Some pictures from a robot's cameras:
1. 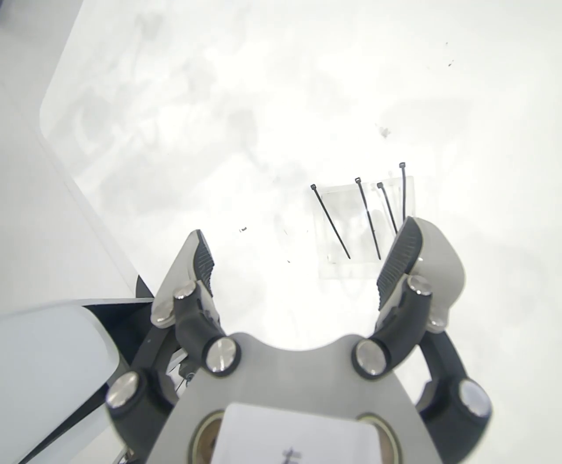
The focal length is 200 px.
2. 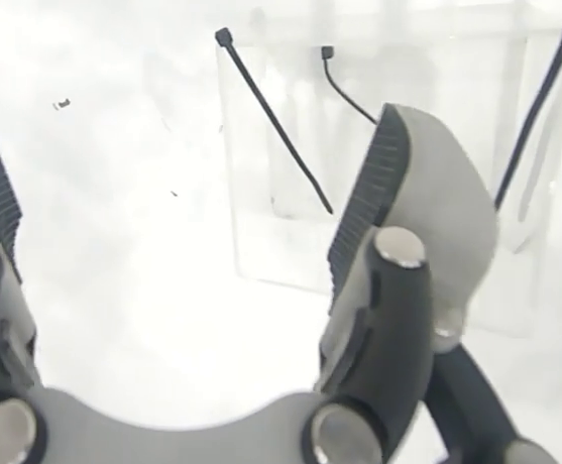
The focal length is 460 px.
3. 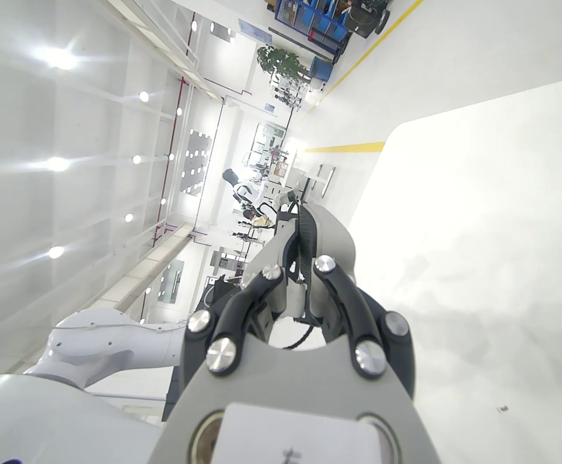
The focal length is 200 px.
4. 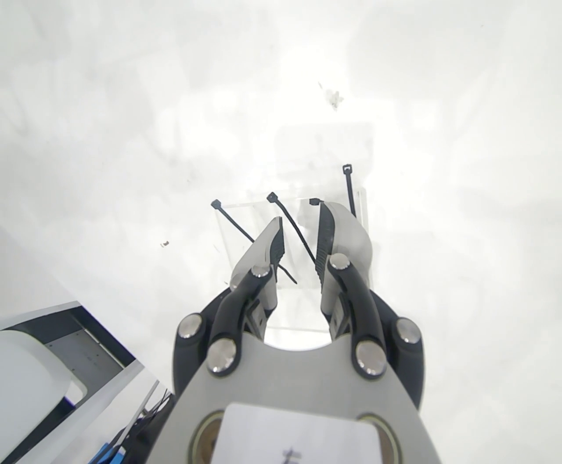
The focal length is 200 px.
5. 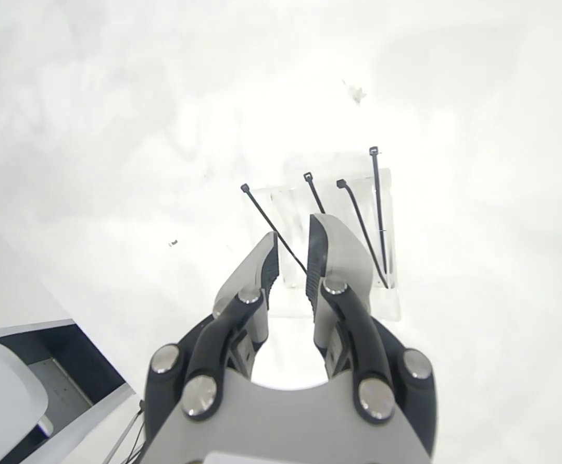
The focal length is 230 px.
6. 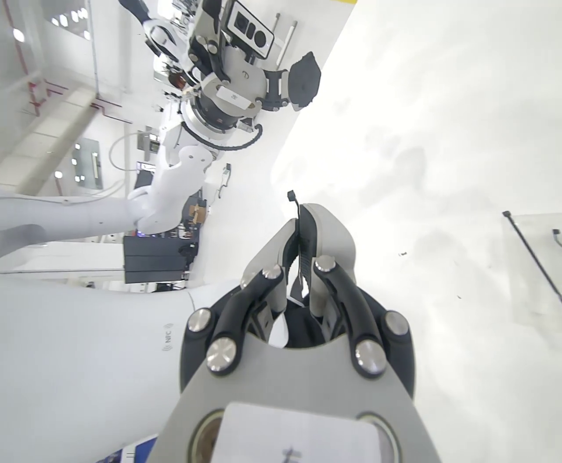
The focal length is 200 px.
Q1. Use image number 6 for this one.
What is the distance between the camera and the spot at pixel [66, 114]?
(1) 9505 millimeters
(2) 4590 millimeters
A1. (2)

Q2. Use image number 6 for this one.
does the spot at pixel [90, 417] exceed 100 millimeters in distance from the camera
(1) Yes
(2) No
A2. (1)

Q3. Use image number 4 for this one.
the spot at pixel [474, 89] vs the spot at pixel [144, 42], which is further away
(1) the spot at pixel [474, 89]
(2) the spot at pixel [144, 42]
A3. (2)

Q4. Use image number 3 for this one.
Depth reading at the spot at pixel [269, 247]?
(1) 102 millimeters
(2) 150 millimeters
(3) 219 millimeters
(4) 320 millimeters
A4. (1)

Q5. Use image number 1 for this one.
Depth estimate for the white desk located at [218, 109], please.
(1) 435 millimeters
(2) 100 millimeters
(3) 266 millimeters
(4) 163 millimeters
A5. (3)

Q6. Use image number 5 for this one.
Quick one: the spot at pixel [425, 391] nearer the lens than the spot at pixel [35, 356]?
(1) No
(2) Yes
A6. (2)

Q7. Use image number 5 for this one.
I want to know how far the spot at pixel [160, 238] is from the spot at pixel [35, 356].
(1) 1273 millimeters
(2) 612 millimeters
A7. (2)

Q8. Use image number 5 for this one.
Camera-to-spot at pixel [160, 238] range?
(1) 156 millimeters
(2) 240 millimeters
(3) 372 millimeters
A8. (2)

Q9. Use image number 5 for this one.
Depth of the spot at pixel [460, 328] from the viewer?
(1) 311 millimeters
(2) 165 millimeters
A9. (2)

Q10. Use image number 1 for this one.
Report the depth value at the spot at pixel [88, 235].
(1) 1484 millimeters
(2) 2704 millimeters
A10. (1)

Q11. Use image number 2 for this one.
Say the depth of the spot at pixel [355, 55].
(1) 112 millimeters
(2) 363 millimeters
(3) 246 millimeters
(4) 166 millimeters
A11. (4)

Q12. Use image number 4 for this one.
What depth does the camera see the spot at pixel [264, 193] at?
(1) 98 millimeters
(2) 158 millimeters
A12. (2)

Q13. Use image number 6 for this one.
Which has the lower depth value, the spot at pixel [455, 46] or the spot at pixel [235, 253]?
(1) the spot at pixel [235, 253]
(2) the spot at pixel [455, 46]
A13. (2)

